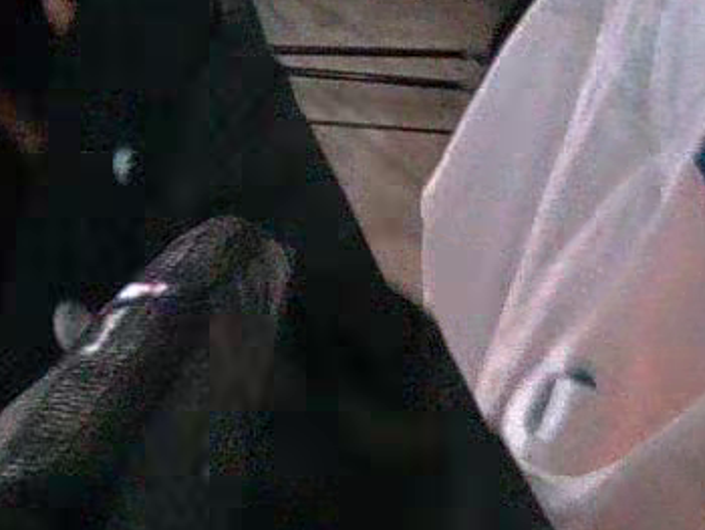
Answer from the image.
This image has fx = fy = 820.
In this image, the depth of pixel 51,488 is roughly 0.062 meters.
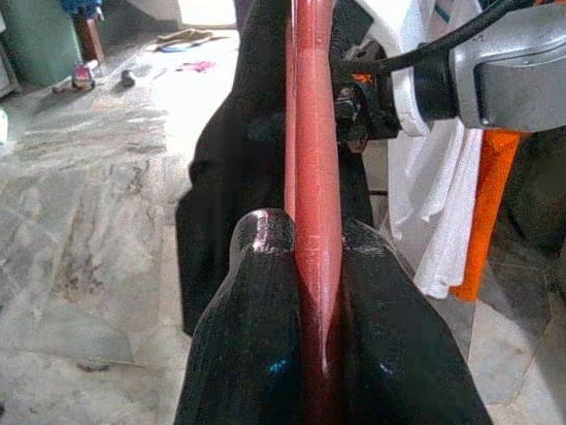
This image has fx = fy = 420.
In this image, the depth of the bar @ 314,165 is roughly 0.083 meters.
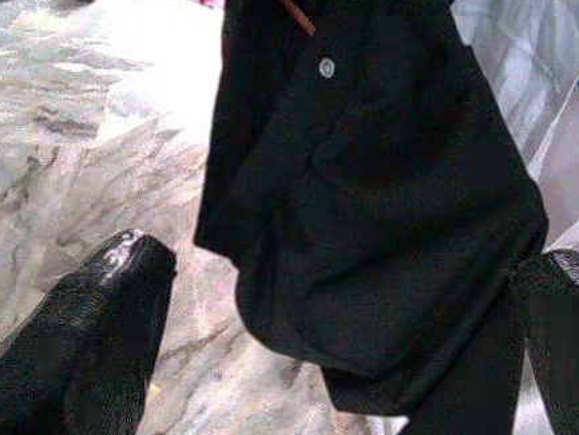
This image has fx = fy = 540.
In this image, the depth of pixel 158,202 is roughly 1.215 meters.
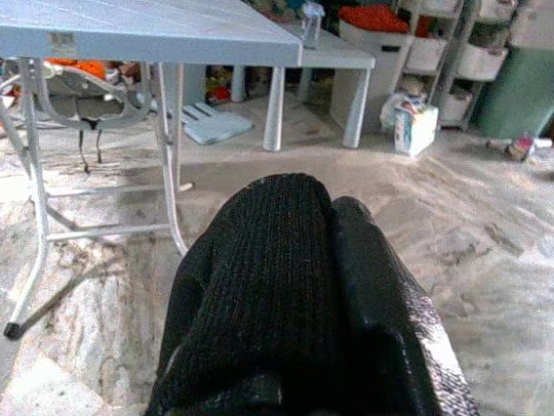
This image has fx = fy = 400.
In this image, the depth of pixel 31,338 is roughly 0.946 meters.
